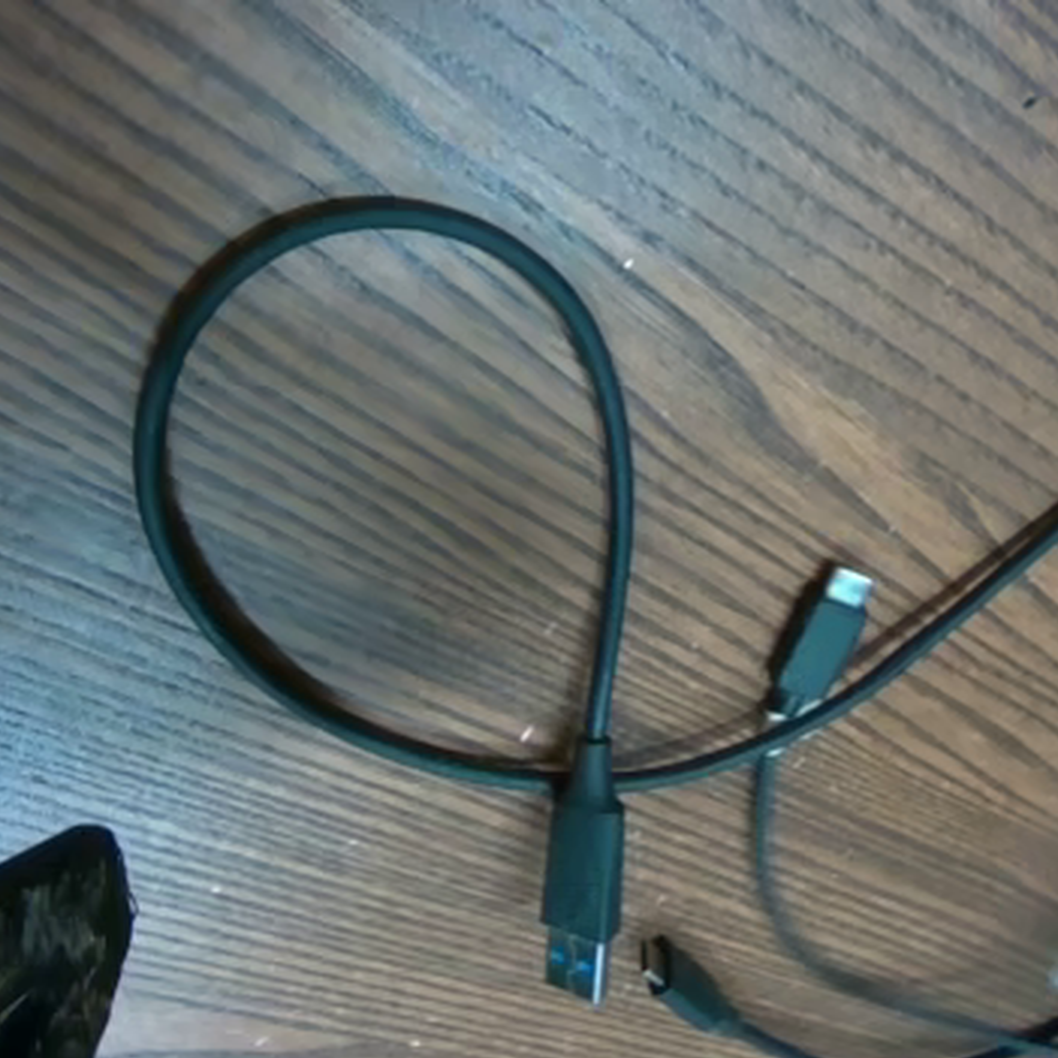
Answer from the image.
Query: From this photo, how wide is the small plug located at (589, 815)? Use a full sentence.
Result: A gripper closing on the small plug located at (589, 815) needs an opening of about 1.5 cm.
